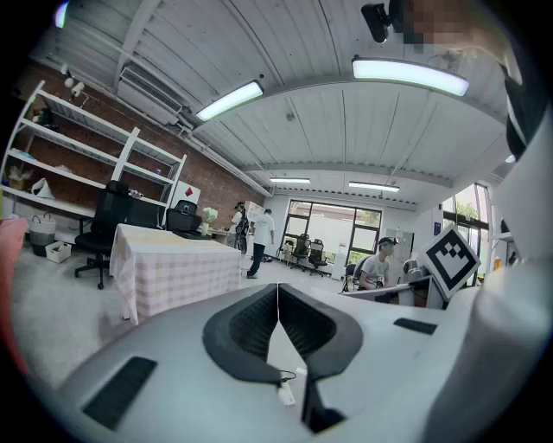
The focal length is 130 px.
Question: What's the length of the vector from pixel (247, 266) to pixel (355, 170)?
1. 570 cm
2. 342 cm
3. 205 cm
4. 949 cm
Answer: 2.

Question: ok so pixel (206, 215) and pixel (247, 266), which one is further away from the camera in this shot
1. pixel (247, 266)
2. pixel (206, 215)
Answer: 1.

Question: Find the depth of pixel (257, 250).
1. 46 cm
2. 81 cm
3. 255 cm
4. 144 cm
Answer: 3.

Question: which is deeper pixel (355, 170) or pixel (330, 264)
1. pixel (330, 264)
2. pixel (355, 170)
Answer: 1.

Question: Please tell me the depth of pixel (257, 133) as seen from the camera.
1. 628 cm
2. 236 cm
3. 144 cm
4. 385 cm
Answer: 2.

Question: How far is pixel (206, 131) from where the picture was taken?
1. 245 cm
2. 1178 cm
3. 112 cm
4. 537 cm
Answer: 1.

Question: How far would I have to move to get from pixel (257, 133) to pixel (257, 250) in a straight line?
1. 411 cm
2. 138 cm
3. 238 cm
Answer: 3.

